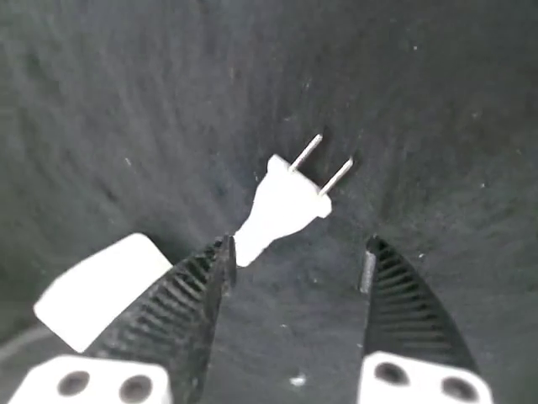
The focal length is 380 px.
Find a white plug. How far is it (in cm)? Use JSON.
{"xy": [288, 201], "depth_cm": 13.0}
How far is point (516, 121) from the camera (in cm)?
11.5
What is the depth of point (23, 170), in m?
0.134
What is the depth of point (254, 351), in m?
0.165
